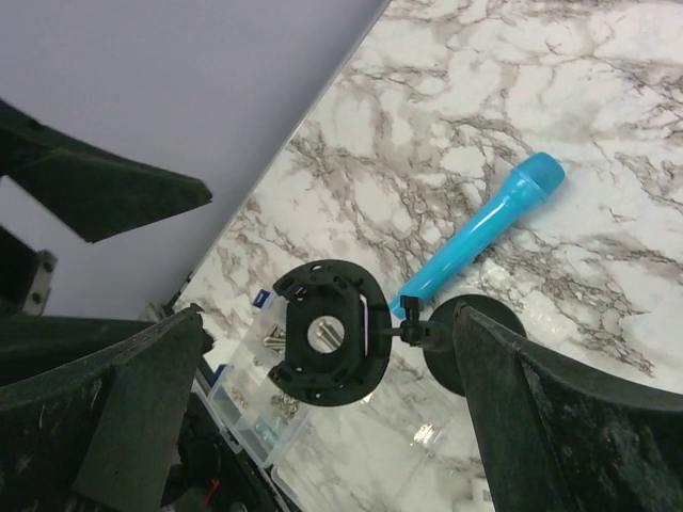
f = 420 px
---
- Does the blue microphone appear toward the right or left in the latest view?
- Right
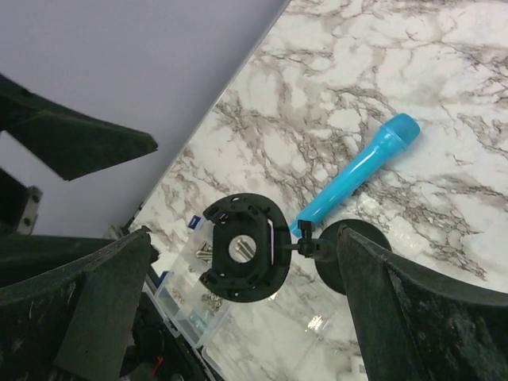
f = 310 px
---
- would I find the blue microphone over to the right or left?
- Right
